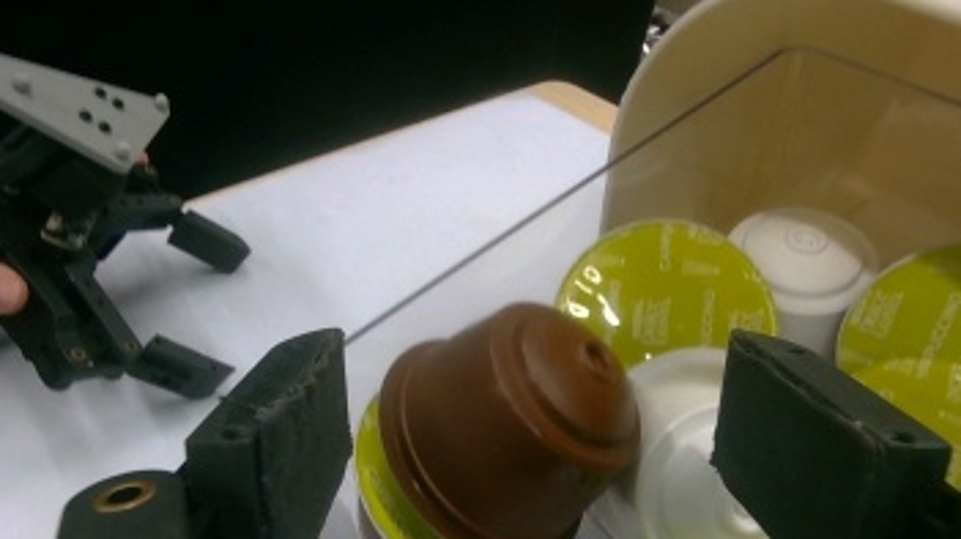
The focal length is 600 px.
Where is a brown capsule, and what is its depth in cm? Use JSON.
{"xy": [510, 430], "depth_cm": 9.7}
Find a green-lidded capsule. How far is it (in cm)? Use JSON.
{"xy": [663, 285], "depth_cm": 14.0}
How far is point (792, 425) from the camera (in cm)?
7.4
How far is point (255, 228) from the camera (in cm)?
38.6
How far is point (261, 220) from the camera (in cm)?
39.2
